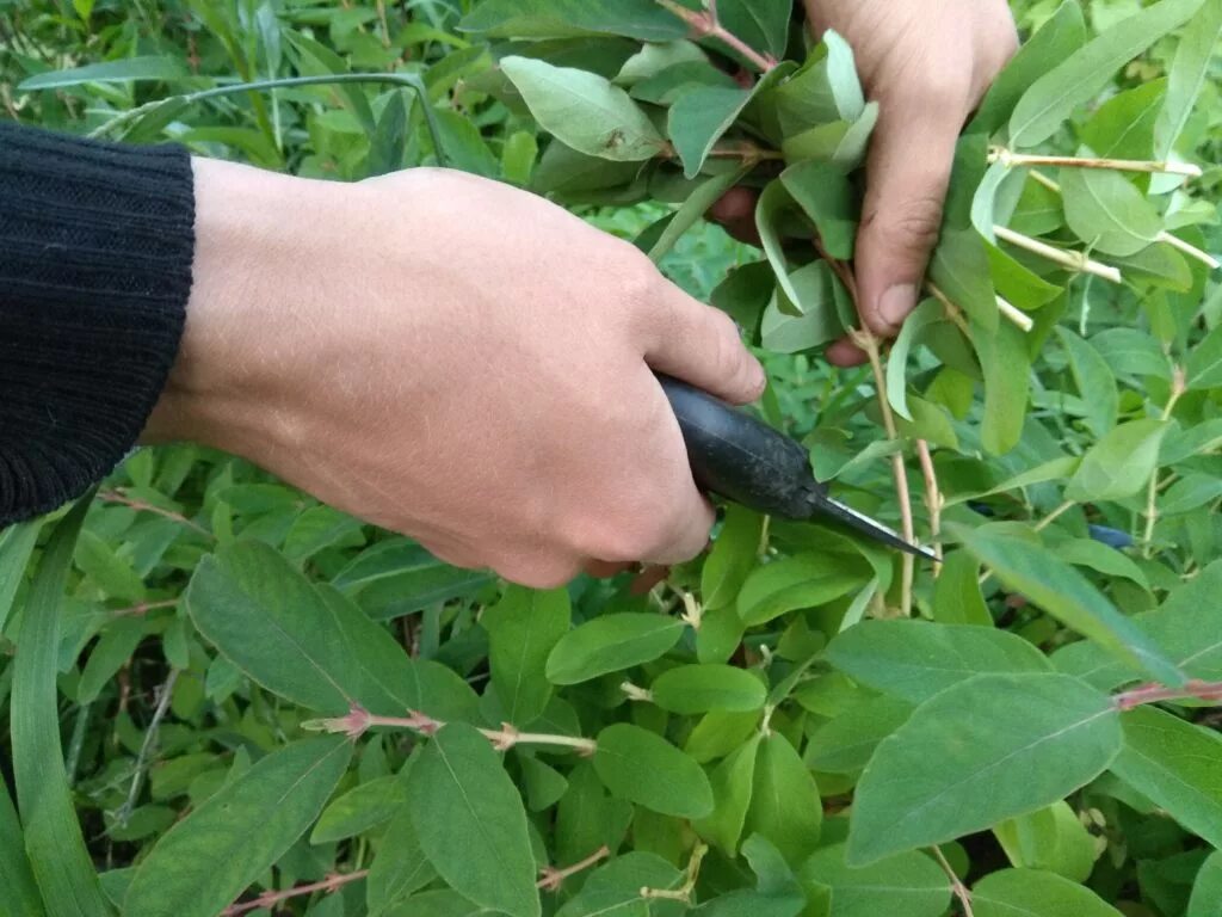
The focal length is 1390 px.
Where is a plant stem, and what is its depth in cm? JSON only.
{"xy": [431, 726], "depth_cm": 30.7}
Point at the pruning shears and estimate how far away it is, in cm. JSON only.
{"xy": [760, 465], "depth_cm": 31.6}
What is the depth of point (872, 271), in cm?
31.9
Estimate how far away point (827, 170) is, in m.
0.315
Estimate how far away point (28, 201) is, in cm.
29.2
